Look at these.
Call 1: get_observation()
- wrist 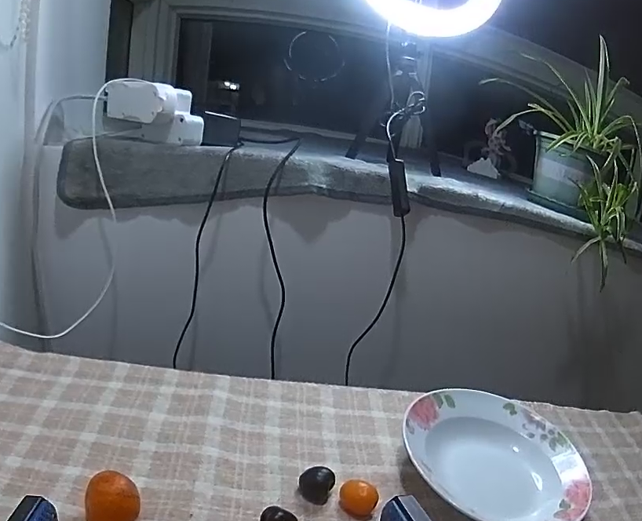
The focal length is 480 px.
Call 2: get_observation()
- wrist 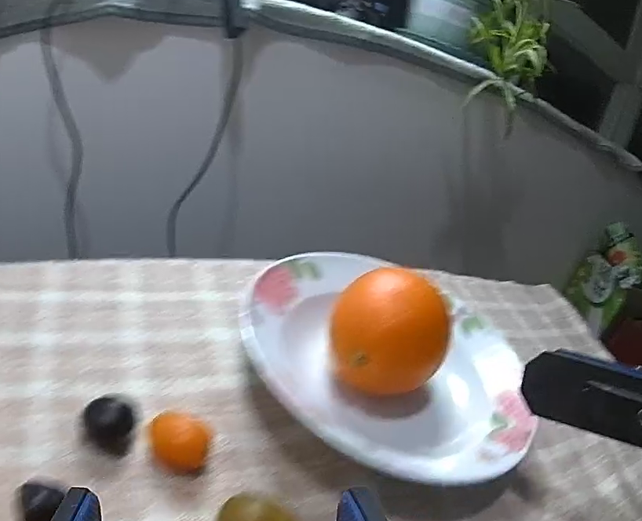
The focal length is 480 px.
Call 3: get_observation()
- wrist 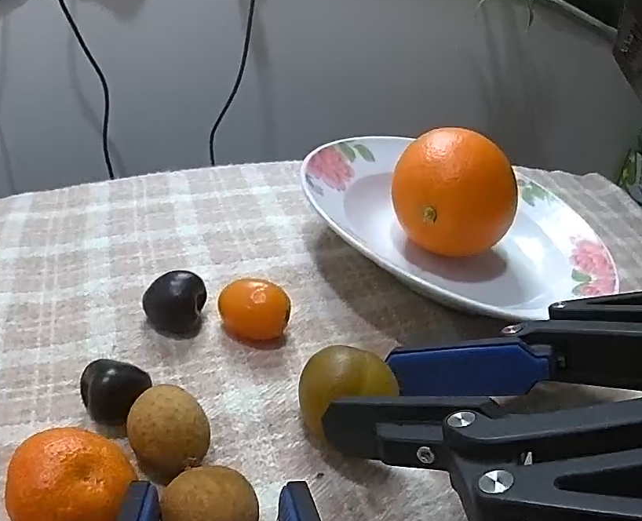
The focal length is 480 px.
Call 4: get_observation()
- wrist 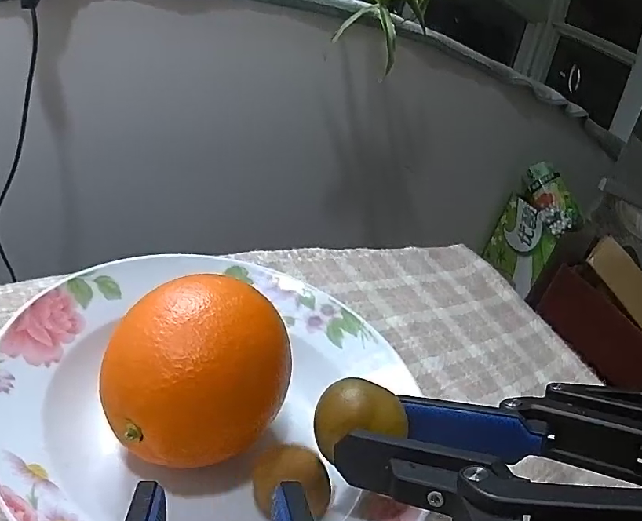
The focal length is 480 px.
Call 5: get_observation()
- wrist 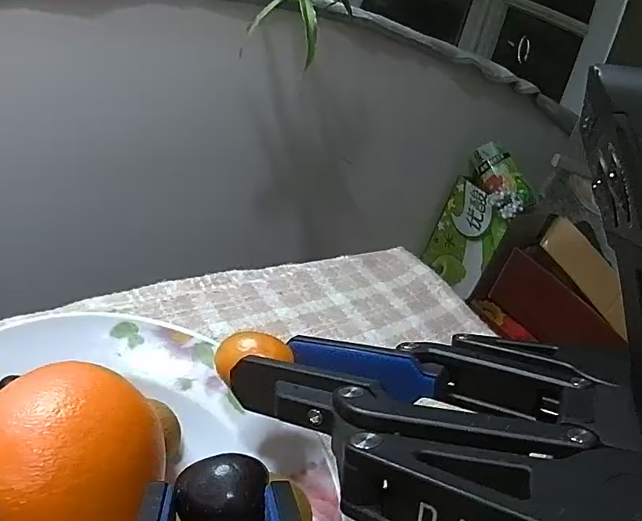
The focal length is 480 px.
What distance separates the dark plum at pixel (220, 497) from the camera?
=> Around 10.3 cm
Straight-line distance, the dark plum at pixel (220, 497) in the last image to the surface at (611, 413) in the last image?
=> Around 10.0 cm
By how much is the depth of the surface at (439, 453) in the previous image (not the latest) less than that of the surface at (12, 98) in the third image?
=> 25.1 cm
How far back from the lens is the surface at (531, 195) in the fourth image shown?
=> Around 77.1 cm
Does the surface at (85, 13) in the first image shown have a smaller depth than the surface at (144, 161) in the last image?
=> No
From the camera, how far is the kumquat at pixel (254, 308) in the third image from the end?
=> Around 17.8 cm
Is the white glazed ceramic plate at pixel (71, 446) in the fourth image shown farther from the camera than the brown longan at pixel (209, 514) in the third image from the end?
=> Yes
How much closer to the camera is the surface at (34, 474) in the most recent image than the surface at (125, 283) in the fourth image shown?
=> 11.5 cm
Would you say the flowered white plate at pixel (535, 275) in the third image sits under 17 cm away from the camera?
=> No
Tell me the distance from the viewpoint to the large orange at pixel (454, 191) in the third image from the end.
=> Around 21.3 cm
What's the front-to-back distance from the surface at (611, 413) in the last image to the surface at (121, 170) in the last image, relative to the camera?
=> Around 30.7 cm
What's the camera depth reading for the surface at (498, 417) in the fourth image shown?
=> Around 14.9 cm
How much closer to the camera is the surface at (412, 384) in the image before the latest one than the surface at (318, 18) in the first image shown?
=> 99.0 cm
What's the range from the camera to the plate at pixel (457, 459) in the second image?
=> Around 21.5 cm
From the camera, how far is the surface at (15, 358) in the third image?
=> Around 15.7 cm
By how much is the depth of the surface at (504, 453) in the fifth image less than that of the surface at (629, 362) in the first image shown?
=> 63.9 cm
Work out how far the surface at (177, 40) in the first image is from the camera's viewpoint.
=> Around 118.8 cm
